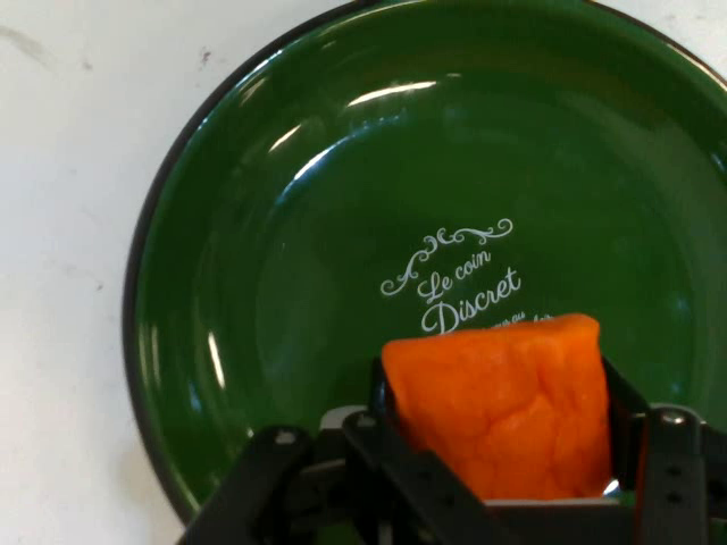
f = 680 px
- Is the surface at 160,342 more in the foreground than the orange chunk seen at 500,403?
= nope
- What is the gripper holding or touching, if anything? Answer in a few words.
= An orange block
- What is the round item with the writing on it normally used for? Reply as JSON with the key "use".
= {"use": "holding or serving food"}
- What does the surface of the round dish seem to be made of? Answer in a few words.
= Glossy enamel or glazed ceramic
- Using depth, how far is the surface at 160,342 from the orange chunk seen at 500,403, in centimetres? Digits only.
= 12.0
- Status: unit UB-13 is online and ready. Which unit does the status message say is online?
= The unit that is online is UB-13.
